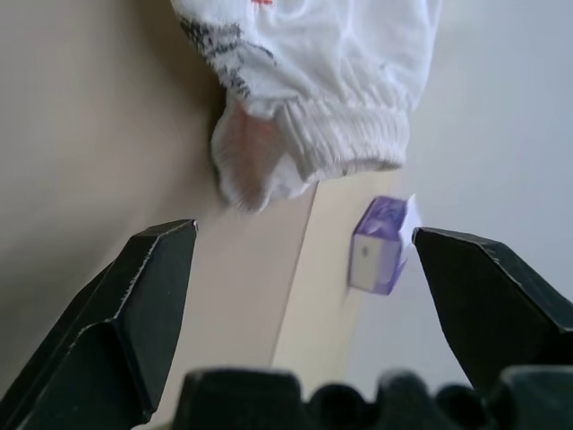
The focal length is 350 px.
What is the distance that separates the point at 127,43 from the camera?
3.96 inches

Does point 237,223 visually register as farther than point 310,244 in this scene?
No

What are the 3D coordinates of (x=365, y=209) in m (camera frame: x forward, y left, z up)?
(0.482, -0.114, 0.004)

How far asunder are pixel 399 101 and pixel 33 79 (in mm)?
121

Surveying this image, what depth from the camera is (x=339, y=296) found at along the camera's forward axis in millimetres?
460

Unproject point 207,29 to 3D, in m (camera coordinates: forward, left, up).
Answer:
(0.093, 0.020, 0.048)

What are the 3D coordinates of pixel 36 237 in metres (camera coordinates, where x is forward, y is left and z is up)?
(0.088, 0.061, -0.006)

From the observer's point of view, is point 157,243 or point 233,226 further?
point 233,226

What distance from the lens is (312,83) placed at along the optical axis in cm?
11.7

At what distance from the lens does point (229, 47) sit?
0.326 ft

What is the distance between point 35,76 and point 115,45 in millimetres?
24

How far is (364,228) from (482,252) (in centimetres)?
37.4

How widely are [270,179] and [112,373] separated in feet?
0.33

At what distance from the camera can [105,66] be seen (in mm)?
96

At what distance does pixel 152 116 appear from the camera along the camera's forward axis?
0.11 meters

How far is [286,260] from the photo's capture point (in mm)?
259

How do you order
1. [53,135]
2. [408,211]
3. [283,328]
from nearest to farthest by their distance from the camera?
[53,135] → [283,328] → [408,211]

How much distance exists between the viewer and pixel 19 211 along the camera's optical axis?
0.08 m

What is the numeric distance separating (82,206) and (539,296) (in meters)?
0.11

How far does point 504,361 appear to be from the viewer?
67mm

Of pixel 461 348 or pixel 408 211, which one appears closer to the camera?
pixel 461 348

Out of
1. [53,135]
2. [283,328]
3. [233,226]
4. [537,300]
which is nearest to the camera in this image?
[537,300]

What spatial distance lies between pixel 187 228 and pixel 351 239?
366 mm
